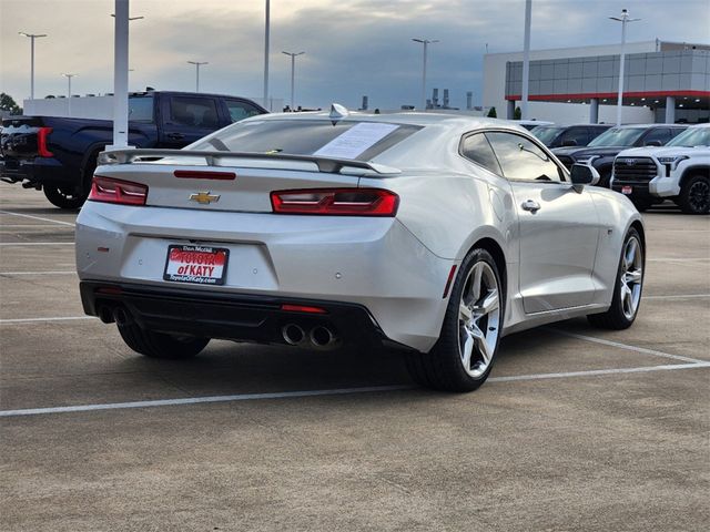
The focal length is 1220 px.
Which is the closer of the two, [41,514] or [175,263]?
[41,514]

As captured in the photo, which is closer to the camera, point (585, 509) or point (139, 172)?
point (585, 509)

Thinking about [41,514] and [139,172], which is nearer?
[41,514]

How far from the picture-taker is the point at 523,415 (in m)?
5.95

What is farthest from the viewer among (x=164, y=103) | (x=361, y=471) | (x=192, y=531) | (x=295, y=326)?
(x=164, y=103)

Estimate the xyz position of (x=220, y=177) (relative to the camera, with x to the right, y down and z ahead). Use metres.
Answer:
(-0.67, -0.44, 6.03)

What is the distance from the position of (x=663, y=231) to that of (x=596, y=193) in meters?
12.3

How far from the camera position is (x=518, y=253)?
7.07 metres

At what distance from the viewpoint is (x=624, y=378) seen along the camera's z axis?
7.00m

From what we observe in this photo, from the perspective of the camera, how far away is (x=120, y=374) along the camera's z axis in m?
6.76

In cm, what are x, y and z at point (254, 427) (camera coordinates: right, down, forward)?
(-46, 73, 555)

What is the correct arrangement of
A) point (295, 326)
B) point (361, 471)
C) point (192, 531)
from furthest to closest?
point (295, 326)
point (361, 471)
point (192, 531)

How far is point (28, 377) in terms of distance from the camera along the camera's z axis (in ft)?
21.5

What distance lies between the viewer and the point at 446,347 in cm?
618

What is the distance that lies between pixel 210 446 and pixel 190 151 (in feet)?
5.95

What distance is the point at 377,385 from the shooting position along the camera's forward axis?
260 inches

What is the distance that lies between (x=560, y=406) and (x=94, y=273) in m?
2.49

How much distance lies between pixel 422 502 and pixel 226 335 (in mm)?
1917

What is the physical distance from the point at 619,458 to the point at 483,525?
3.88 ft

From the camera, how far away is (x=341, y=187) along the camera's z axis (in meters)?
5.80

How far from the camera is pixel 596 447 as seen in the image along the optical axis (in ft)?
17.5

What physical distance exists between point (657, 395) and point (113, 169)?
10.3 ft

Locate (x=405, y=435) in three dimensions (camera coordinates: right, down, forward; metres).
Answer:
(0.23, 0.76, 5.48)
